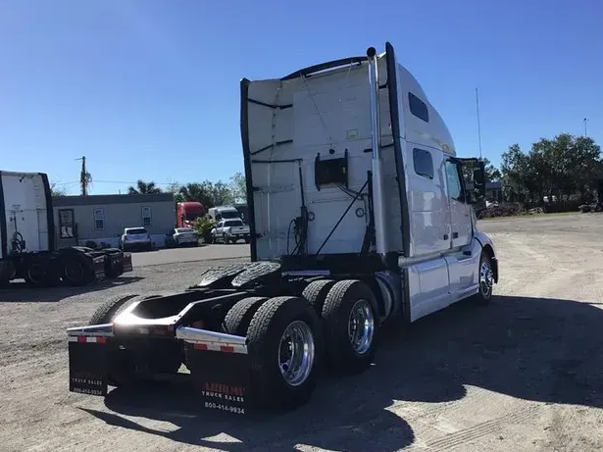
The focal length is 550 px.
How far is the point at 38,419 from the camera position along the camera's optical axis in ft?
16.7

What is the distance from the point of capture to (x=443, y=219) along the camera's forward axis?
8.68 metres

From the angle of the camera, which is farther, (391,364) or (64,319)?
(64,319)

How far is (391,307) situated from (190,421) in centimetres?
306

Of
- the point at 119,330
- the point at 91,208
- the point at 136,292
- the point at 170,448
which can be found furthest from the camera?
the point at 91,208

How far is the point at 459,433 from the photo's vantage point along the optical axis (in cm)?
434

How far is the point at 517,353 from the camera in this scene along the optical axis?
675 cm

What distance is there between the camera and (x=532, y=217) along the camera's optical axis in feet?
187

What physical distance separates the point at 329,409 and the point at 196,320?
1479 millimetres

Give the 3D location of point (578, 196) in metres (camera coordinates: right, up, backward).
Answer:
(36.71, 3.89, -73.18)

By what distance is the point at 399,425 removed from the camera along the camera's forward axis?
180 inches

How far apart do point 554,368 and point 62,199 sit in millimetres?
43886

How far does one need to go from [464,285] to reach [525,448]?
5.25 m

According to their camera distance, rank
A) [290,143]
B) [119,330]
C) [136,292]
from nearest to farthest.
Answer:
[119,330]
[290,143]
[136,292]

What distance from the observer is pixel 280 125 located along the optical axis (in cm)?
851

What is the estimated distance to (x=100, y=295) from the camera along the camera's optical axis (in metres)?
14.4

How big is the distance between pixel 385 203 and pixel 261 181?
84.6 inches

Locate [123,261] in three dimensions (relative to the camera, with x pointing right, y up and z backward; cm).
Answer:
(-626, -124, -1950)

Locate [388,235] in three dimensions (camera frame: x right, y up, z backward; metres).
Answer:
(1.19, -0.13, -7.57)

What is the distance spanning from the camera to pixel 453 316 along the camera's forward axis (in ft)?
31.3

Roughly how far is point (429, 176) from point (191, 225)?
44280 mm

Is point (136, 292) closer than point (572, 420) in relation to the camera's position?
No

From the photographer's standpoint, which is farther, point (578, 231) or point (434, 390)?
point (578, 231)
